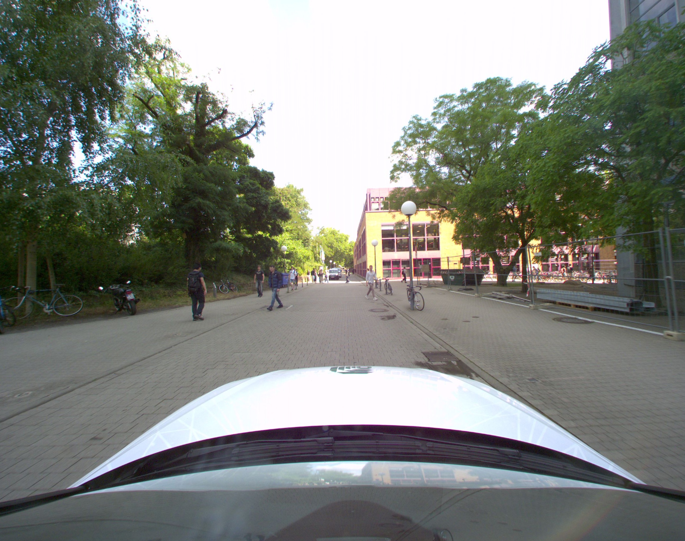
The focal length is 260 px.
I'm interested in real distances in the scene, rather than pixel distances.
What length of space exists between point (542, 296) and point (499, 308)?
2072 mm

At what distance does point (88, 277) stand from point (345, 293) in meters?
12.6

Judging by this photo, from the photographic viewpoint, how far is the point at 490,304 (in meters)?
9.50

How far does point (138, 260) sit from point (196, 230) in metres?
4.20

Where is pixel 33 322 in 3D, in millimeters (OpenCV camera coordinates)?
(-9025, 1514, 7366)

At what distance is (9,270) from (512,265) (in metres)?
26.7

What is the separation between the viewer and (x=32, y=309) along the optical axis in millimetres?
7834

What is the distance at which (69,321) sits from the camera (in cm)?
772

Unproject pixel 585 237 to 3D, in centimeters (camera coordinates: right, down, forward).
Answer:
(623, -83, 670)

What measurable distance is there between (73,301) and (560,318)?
16069 millimetres

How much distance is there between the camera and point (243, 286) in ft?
60.6

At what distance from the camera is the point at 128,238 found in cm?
1000

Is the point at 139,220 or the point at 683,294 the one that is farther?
the point at 683,294

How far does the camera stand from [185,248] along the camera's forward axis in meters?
18.5

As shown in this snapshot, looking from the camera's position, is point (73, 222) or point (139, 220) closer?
point (73, 222)

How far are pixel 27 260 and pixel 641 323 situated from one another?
642 inches

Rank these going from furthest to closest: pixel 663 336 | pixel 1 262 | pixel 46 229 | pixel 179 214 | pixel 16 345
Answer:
pixel 179 214 → pixel 1 262 → pixel 46 229 → pixel 16 345 → pixel 663 336

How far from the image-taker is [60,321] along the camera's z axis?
25.2 ft

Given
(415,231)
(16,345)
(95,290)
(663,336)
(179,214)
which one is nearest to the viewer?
(663,336)

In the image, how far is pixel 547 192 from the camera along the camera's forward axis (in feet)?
24.6

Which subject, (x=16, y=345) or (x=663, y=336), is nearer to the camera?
(x=663, y=336)

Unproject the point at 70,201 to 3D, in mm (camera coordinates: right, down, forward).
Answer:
(-7634, -1844, 7080)

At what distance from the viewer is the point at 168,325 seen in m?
7.37
